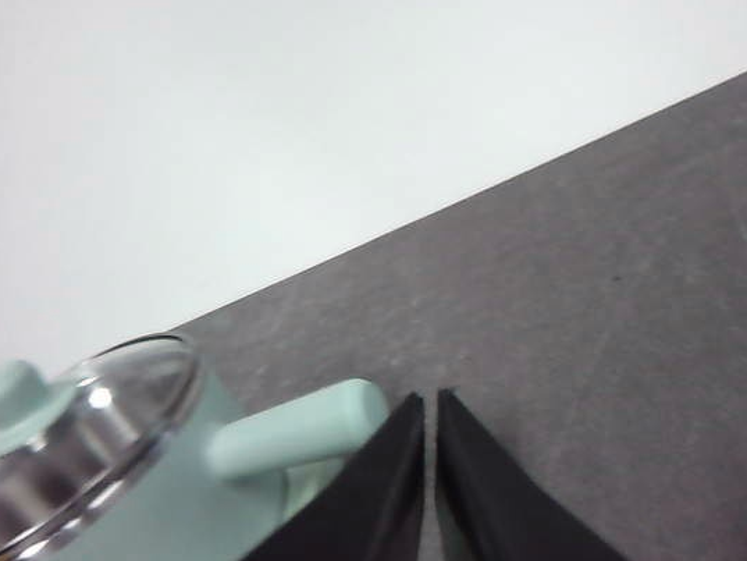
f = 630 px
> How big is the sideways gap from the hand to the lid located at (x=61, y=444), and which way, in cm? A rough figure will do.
left 17 cm
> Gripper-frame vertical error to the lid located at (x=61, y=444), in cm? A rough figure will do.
down 12 cm
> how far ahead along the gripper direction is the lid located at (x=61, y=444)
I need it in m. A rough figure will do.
about 0.14 m
